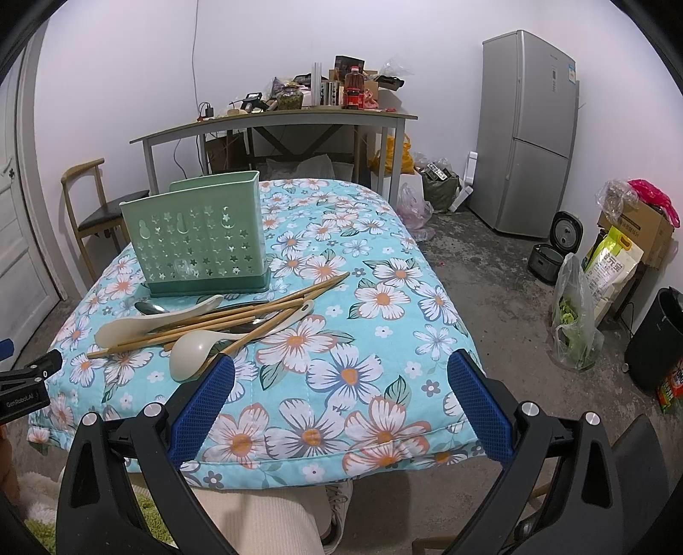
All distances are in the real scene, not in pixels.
The segment joining pixel (141, 182) and pixel (413, 407) has a length of two hundred eight centimetres.
The camera is separated from pixel (141, 182) by one hundred forty centimetres.
Between pixel (427, 156) and pixel (413, 407), the one more in the foreground is pixel (413, 407).
